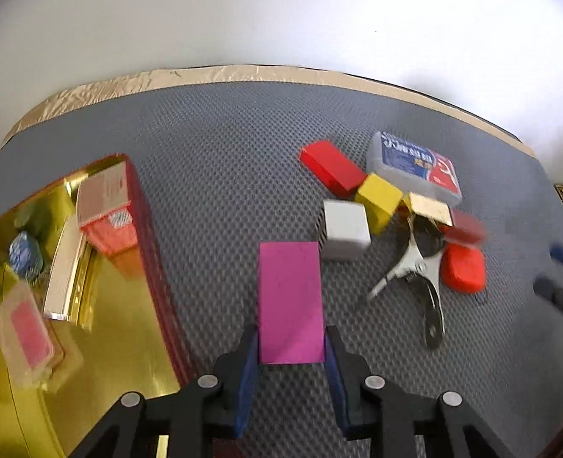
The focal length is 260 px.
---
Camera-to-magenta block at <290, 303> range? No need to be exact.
4 inches.
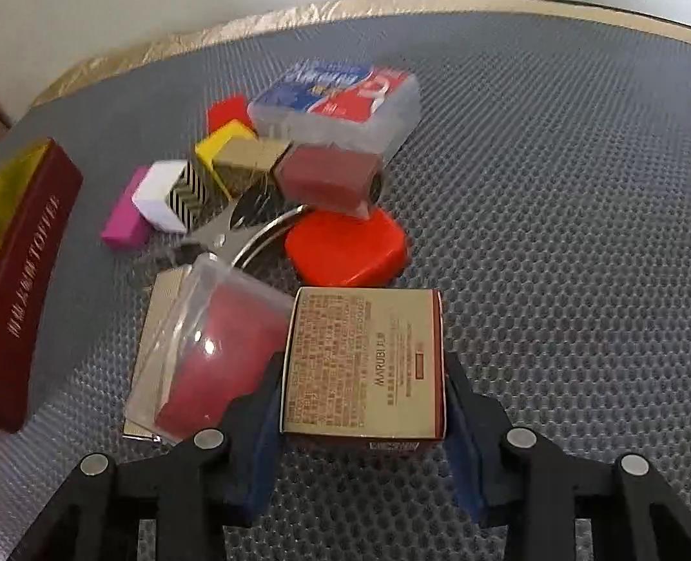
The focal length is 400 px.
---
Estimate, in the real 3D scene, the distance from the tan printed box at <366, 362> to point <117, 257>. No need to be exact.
8 inches.
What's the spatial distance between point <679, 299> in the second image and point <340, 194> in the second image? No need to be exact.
7 inches.
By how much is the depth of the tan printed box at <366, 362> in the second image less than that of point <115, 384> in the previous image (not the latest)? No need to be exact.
1 inch.
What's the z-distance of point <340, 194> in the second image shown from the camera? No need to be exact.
7 inches.
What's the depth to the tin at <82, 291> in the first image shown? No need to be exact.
6 inches.
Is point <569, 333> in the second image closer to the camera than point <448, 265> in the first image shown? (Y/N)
Y.
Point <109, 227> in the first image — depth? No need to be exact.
6 inches.
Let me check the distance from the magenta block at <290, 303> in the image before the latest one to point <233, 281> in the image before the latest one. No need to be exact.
3 inches.
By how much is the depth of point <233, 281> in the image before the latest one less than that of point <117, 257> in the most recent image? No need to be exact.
2 inches.
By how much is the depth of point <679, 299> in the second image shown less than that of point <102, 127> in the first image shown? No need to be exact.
4 inches.
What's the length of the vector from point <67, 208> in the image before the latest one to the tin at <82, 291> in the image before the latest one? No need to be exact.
3 inches.
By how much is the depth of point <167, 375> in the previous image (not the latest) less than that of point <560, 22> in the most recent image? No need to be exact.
6 inches.
